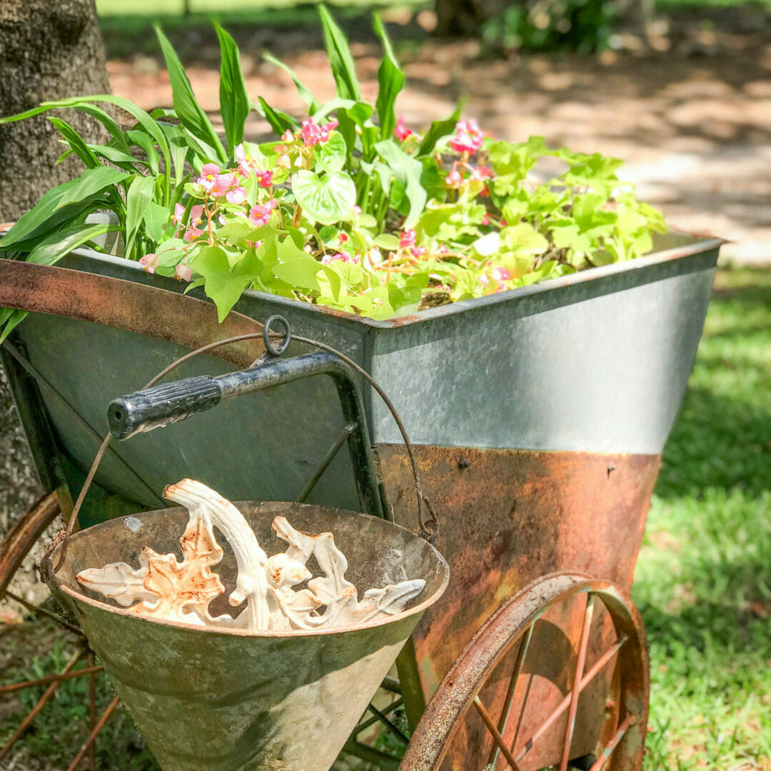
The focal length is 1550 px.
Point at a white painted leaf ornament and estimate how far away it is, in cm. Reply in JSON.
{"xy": [253, 580], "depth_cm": 119.0}
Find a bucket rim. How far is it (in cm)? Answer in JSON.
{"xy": [247, 633], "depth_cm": 108.7}
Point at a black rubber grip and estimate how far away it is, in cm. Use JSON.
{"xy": [161, 405], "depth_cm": 110.6}
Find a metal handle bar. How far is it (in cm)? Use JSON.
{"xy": [250, 381], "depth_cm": 115.8}
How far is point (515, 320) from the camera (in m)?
1.371
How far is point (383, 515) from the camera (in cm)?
128.8
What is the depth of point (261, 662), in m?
1.115
